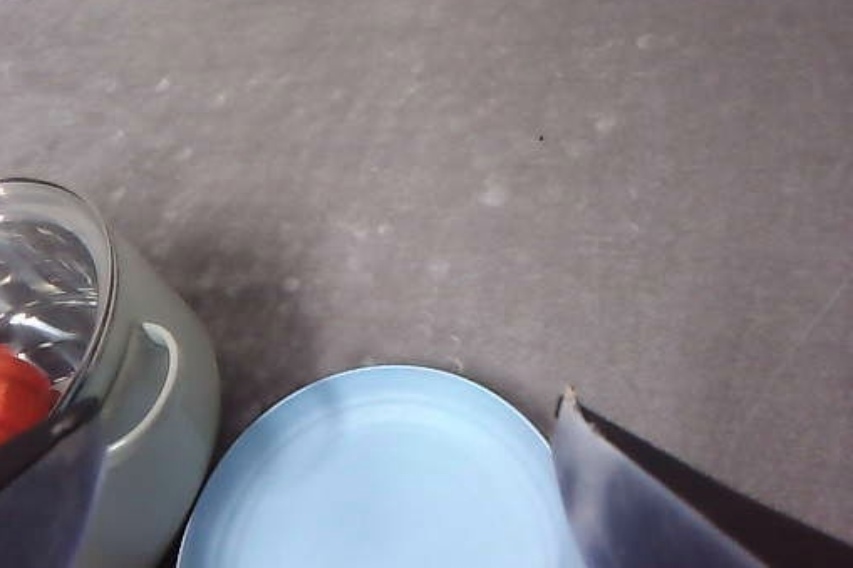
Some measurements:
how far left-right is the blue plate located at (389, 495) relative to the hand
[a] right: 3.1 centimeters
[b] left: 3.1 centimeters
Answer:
a
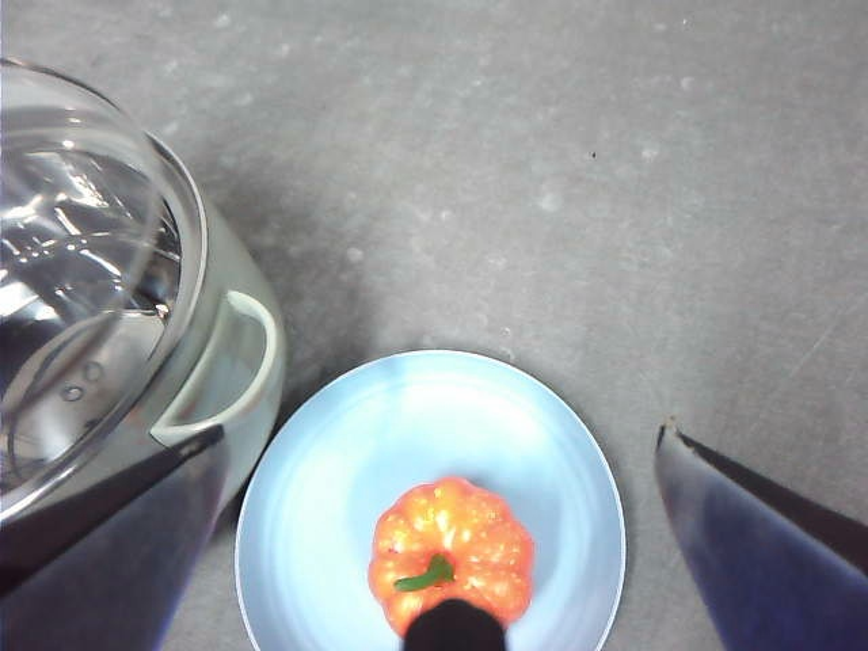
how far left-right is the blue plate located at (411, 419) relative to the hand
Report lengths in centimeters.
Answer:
left: 1.9 centimeters
